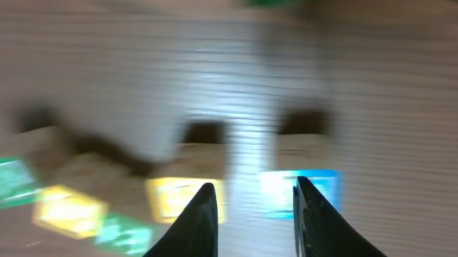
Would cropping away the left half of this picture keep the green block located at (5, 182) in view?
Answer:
No.
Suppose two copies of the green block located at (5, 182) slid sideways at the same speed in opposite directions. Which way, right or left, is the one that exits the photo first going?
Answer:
Left.
